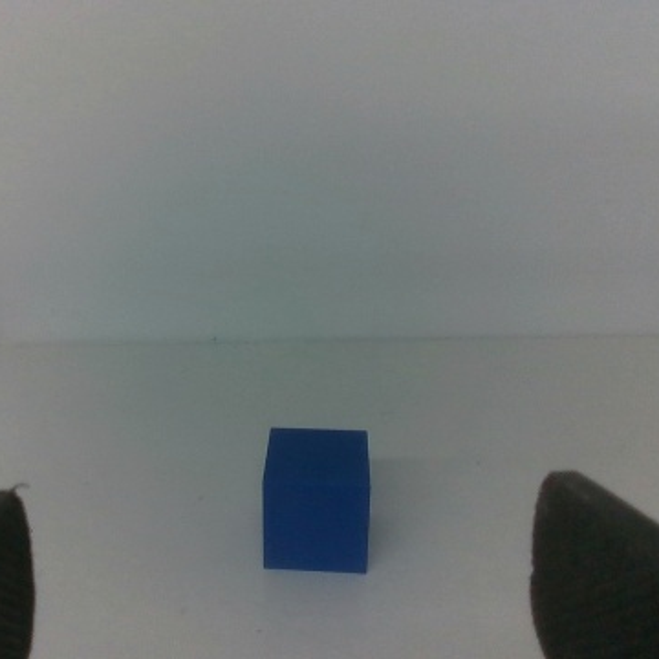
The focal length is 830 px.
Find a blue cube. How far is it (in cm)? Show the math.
Pixel: (317, 458)
Opposite edges: (315, 431), (315, 570)
Size in the image = 570 - 431 = 139 px
Actual size: about 6.7 cm
Distance from the camera = focal length * actual size / size in the image = 830 * 6.7 / 139 = 40.0 cm
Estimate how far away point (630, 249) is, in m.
0.615
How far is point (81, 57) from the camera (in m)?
0.563
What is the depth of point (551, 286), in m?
0.627
